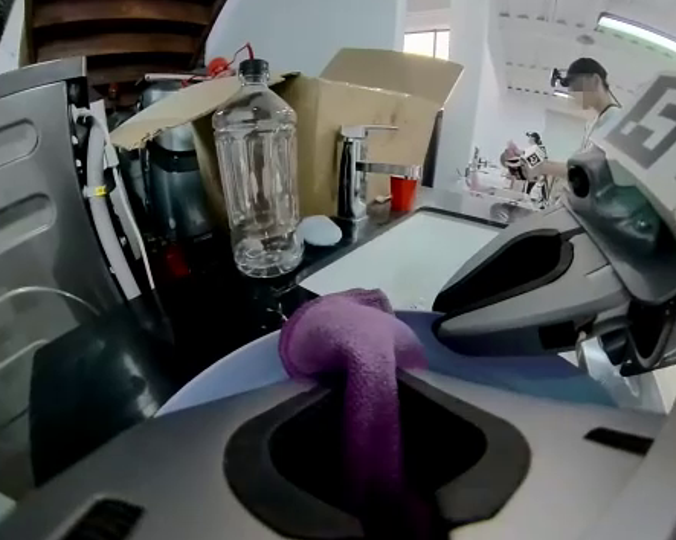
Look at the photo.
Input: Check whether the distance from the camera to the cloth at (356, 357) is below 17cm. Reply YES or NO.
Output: YES
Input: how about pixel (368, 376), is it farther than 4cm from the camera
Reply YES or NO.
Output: YES
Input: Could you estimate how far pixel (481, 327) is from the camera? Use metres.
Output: approx. 0.102m
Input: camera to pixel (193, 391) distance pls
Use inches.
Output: approx. 4.1in
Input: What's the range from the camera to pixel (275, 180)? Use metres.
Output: approx. 0.222m
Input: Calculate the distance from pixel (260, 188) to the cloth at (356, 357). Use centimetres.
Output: approx. 19.4cm
